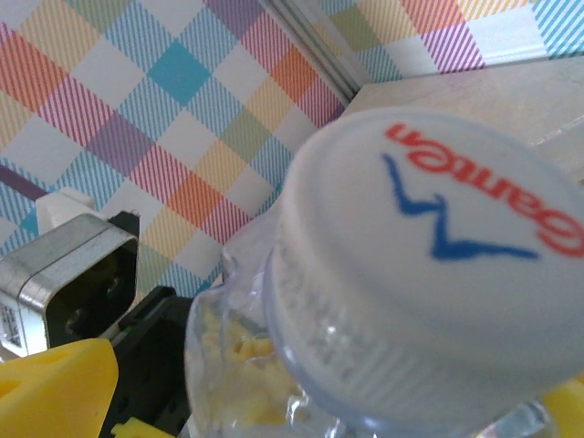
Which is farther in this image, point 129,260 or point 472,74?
point 472,74

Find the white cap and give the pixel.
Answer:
(429, 265)

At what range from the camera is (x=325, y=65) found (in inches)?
31.09

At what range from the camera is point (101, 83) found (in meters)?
0.62

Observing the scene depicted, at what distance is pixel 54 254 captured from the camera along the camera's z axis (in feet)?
0.39

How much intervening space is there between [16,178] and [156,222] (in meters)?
0.24

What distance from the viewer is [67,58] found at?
0.58m

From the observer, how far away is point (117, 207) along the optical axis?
67.6cm

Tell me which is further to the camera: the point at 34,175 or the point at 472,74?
the point at 34,175

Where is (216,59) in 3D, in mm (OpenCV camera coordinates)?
(-139, -313, 696)

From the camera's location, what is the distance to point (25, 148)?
0.59 meters

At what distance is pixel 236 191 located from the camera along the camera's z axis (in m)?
0.78

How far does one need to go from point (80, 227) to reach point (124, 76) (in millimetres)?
601

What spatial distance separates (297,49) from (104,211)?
1.684 ft

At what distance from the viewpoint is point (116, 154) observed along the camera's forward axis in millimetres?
654

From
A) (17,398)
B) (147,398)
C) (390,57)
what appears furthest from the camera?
(390,57)

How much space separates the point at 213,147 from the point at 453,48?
46.5cm

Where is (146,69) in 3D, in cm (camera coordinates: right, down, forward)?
(-25.5, -27.2, 64.4)
